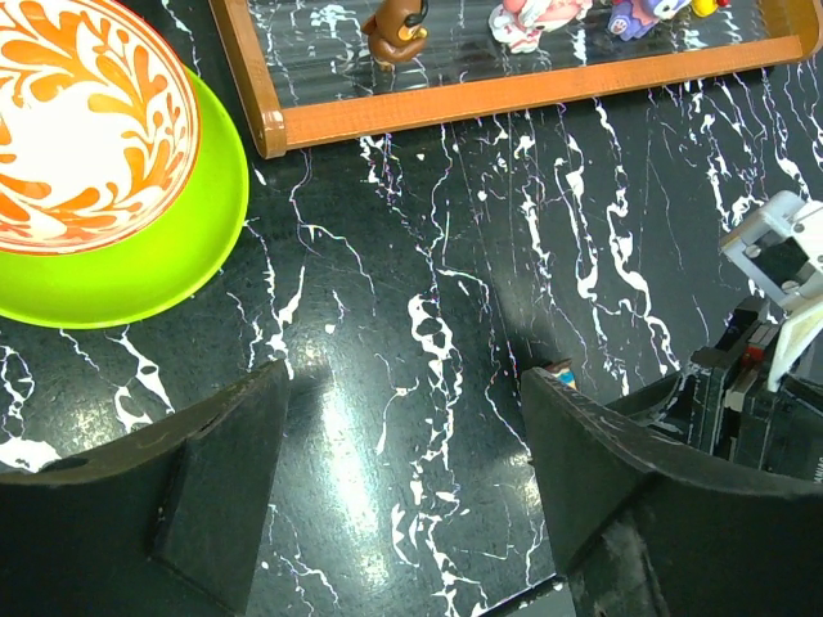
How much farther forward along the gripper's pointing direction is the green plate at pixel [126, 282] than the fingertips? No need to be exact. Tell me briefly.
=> 0.09 meters in the pointing direction.
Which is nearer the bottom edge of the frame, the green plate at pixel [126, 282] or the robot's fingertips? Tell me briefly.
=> The robot's fingertips are nearer the bottom of the frame than the green plate at pixel [126, 282].
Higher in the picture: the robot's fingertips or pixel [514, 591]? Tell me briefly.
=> The robot's fingertips are higher in the picture.
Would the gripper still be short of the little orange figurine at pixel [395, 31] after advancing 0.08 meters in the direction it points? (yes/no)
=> yes
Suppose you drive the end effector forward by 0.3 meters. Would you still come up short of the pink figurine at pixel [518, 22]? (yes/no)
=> no
